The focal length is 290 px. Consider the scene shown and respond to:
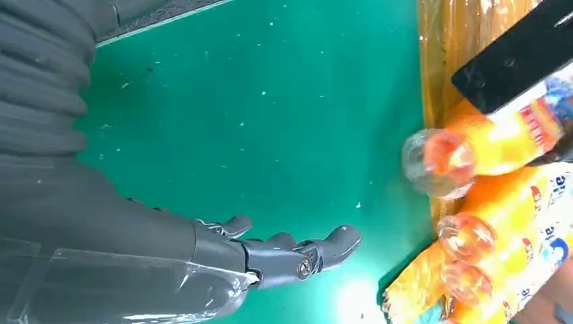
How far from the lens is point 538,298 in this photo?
0.600m

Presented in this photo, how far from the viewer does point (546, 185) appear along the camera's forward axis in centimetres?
34.3

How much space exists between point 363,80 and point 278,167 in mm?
100

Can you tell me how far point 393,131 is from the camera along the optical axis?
281mm

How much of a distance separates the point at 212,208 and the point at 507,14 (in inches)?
14.03

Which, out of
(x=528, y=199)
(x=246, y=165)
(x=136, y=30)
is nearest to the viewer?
(x=136, y=30)

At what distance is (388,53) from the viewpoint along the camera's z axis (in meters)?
0.245

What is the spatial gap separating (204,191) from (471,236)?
0.297 meters

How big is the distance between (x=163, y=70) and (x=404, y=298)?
15.09 inches

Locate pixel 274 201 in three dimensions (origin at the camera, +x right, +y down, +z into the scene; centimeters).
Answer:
(-1.0, 3.0, 23.6)

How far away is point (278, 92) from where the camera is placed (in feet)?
0.672

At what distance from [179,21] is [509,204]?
371 millimetres

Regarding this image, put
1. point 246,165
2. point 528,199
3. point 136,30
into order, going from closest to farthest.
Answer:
point 136,30 < point 246,165 < point 528,199

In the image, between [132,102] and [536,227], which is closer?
[132,102]

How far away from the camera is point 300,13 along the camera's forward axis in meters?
0.193

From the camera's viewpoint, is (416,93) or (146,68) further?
(416,93)

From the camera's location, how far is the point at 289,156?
22.8 cm

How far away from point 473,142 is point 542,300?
581mm

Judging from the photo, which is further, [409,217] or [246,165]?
[409,217]

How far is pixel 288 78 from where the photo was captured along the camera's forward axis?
20.5cm

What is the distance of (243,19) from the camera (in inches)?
6.93

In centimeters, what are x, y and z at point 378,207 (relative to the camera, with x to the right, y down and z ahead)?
(9.6, 4.6, 30.9)

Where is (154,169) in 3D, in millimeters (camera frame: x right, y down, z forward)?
(-82, 3, 179)
